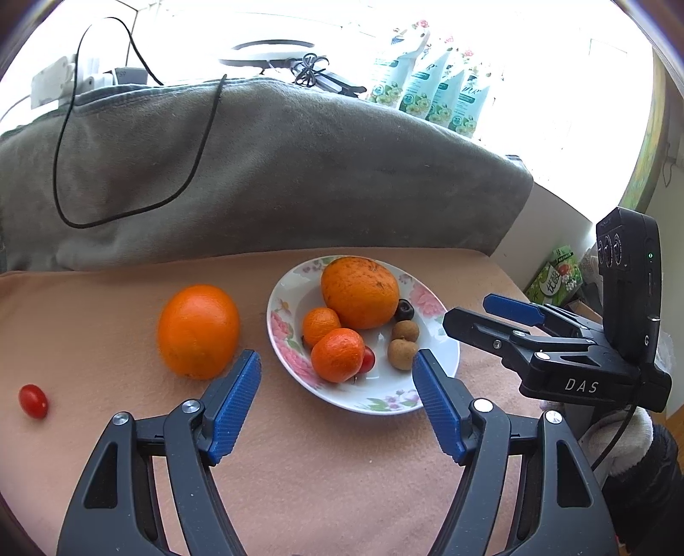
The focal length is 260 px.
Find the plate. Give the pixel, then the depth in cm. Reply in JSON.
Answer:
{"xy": [446, 354], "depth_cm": 22.3}

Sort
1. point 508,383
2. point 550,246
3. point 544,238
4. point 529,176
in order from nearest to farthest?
point 508,383 < point 529,176 < point 544,238 < point 550,246

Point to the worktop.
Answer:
[107,308]

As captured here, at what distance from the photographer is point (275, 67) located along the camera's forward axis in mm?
320

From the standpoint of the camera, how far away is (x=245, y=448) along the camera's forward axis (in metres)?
0.150

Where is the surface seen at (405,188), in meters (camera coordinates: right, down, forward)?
(0.081, -0.113, 0.289)

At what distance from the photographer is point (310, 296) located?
254 millimetres

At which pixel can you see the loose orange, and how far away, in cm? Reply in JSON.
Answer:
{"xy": [196, 332], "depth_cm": 15.4}

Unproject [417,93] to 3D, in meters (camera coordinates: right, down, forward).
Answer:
(0.149, -0.350, 0.373)

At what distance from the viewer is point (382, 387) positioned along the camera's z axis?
200 mm

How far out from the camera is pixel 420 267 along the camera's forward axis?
1.153 ft

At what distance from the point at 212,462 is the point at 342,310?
6.74 inches

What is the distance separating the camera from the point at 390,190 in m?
0.283

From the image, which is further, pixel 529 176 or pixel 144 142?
pixel 529 176

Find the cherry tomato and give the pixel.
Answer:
(32, 400)

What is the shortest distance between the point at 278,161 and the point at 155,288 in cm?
17.6

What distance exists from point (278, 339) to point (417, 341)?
135 mm

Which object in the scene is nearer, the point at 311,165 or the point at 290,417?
the point at 290,417

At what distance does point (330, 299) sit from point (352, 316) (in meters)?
0.024

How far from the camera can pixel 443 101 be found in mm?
388

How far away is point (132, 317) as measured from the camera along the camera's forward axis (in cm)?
19.5
